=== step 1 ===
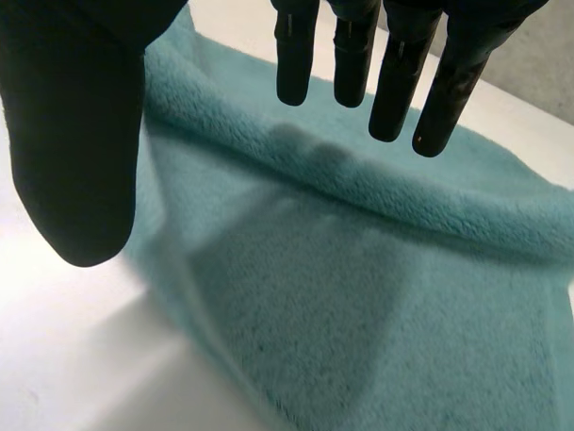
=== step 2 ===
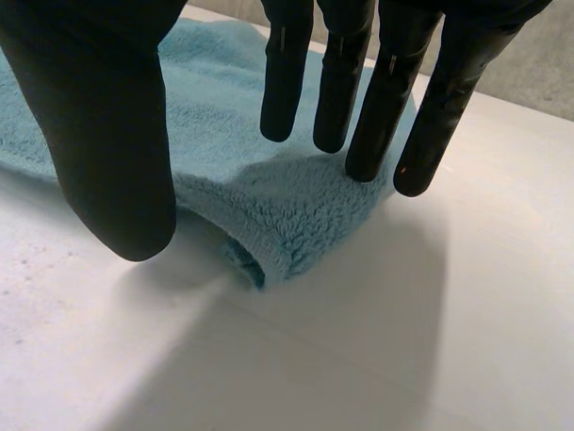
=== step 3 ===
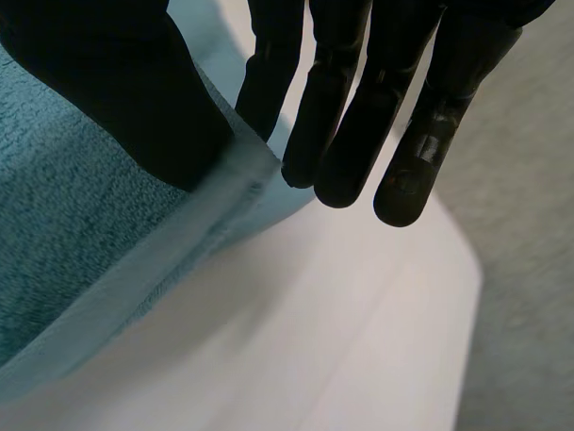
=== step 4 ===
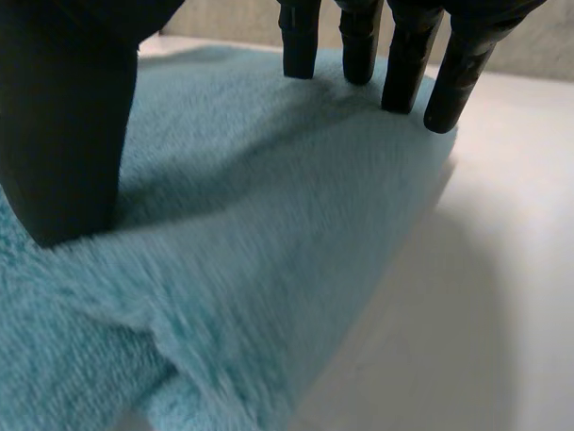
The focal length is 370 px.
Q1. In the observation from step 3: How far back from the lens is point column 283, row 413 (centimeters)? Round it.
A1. 21 cm

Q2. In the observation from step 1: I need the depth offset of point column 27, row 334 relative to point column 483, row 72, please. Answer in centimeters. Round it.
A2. -45 cm

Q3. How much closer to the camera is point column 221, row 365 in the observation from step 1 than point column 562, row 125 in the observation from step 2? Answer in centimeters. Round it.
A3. 26 cm

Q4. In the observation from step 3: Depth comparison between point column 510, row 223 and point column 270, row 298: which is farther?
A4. point column 510, row 223

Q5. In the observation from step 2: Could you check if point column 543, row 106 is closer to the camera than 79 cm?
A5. yes

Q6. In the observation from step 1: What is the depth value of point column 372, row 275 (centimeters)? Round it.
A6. 25 cm

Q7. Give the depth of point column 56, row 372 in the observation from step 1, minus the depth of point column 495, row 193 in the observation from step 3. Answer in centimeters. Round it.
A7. -36 cm

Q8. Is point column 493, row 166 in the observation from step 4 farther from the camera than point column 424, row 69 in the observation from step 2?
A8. no

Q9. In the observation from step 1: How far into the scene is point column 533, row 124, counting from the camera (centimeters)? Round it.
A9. 54 cm

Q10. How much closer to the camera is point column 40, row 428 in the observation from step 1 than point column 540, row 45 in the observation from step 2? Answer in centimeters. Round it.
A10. 32 cm

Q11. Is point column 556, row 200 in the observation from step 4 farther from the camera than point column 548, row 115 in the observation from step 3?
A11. no

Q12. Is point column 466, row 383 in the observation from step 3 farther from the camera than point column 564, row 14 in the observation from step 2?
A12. yes

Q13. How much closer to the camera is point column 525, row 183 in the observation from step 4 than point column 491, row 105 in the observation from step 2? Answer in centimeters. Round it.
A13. 24 cm

